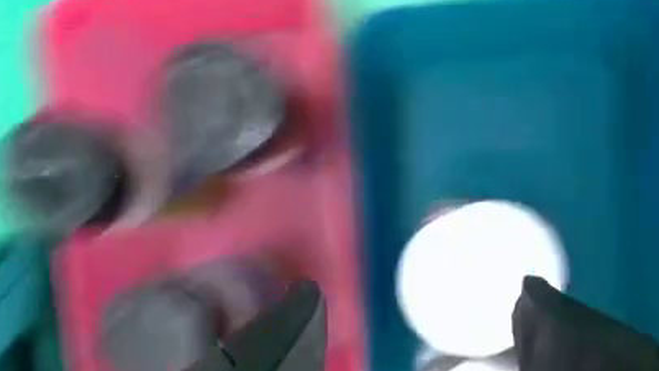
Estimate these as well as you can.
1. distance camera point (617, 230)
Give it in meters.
It's roughly 0.237 meters from the lens.
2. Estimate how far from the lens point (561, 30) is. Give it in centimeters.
Its depth is about 22.5 centimeters.
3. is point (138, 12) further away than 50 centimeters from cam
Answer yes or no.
no
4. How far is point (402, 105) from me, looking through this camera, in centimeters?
Maybe 26.3 centimeters.
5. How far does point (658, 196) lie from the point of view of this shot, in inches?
The camera is 7.9 inches from point (658, 196).
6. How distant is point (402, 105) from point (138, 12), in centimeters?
It's about 13.0 centimeters.
